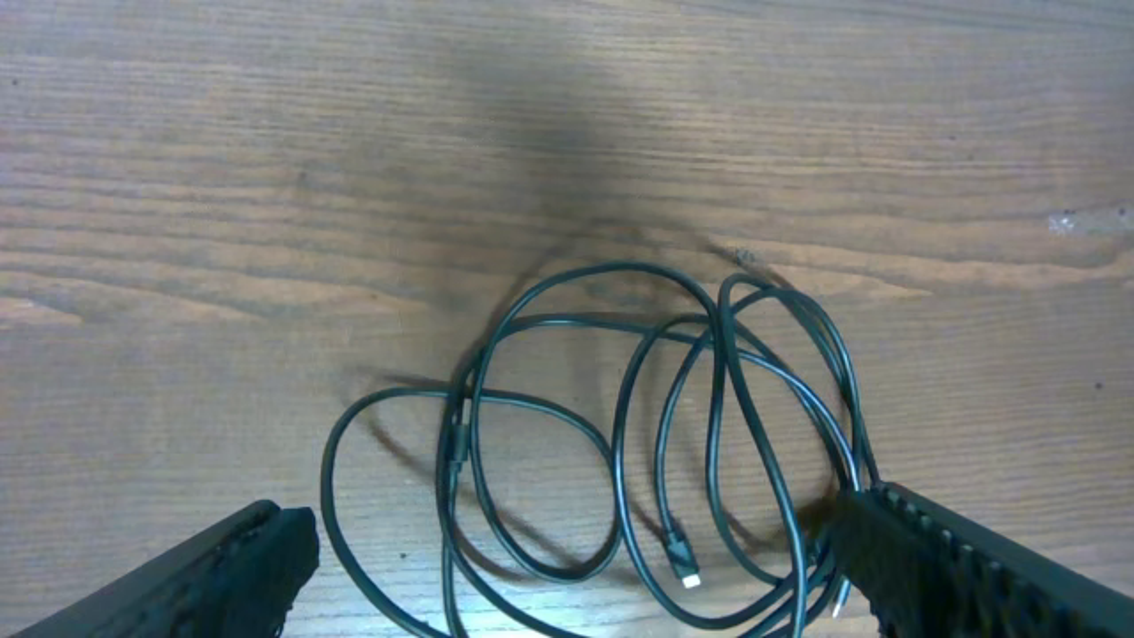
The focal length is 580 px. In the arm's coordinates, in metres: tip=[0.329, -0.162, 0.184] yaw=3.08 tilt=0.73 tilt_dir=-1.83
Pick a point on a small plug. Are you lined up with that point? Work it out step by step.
Small plug: at (679, 550)
Spot straight below the gripper: (496, 488)
Error right in the image ≈ 0.089 m
Error up in the image ≈ -0.028 m
Image right, in the arm's axes = (cos(yaw), sin(yaw)) = (cos(3.08), sin(3.08)) = (-0.998, 0.062)
Image up, in the arm's axes = (-sin(yaw), cos(yaw)) = (-0.062, -0.998)
Move = error right × image right + error up × image up = 0.089 × (-0.998, 0.062) + (-0.028) × (-0.062, -0.998) = (-0.087, 0.033) m
New position = tip + move = (0.329, -0.162) + (-0.087, 0.033) = (0.242, -0.129) m
Distance to move = √((-0.087)² + 0.033²) = 0.093 m
Lined up (within 0.02 m)? 0.093 ≥ 0.02, so no
